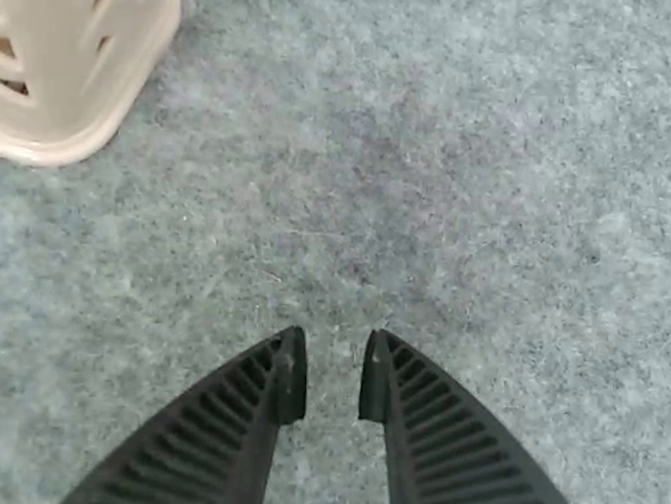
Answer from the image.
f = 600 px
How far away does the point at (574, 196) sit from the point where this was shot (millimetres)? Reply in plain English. Measured from the camera, the point at (574, 196) is 202mm away.
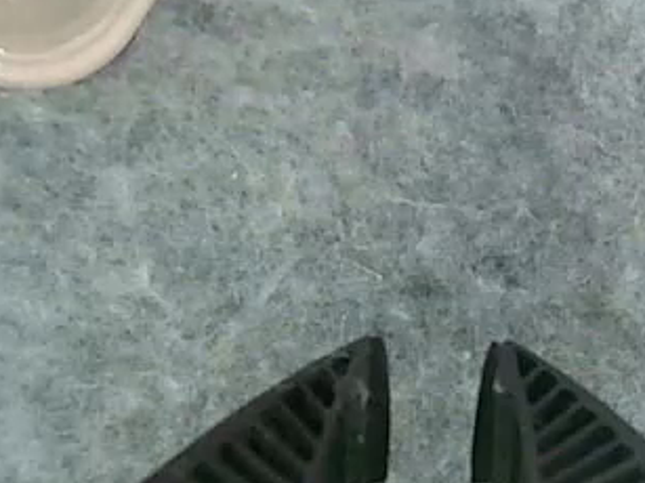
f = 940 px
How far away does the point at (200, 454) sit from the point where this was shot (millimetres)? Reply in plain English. Measured from the camera, the point at (200, 454) is 108mm away.
